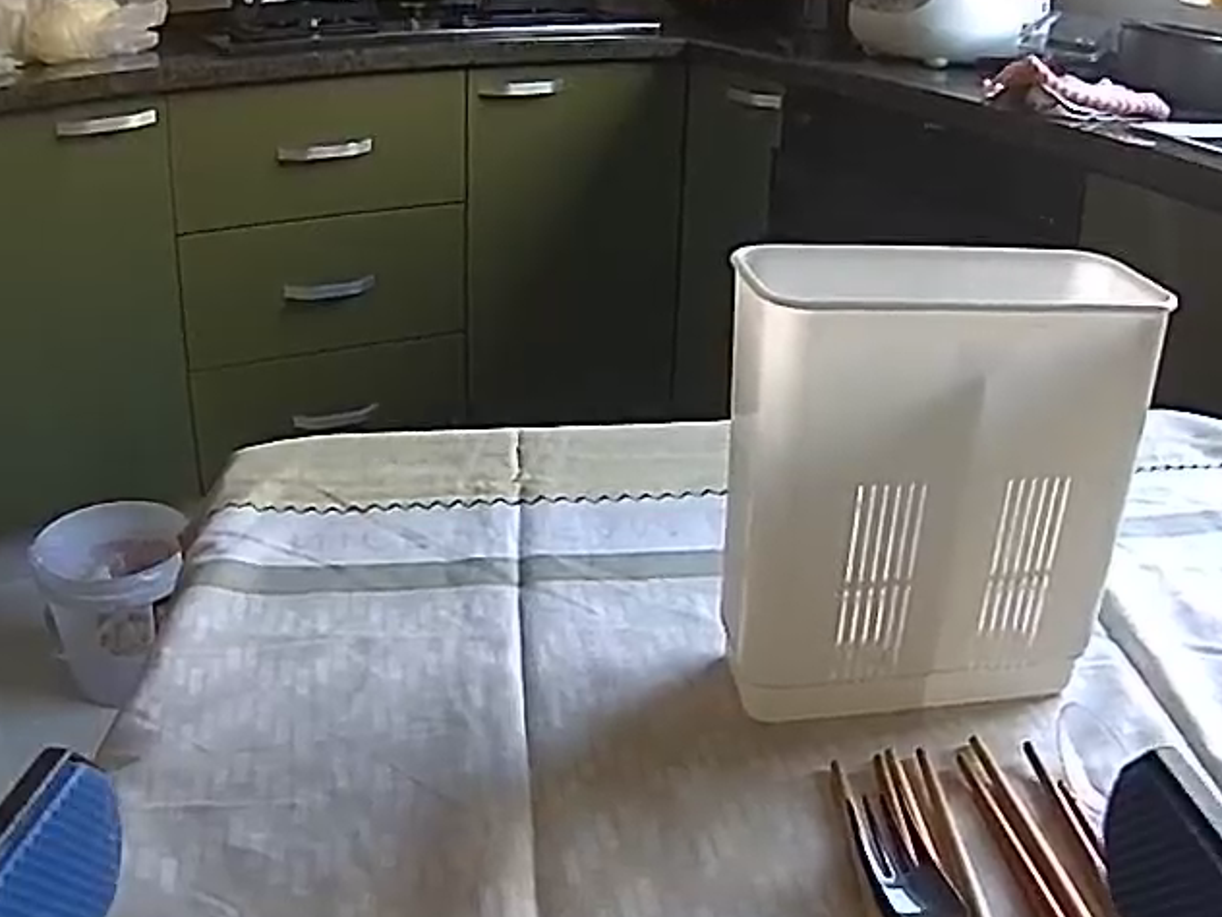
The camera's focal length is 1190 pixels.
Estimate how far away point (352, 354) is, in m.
1.905
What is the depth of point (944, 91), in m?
1.431
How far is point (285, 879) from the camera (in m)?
0.336
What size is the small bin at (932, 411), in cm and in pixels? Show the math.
True span ≈ 16.5 cm
Edge pixels: (939, 705), (955, 249)
Span in pixels = √((955 - 939)² + (705 - 249)²) = 456 px
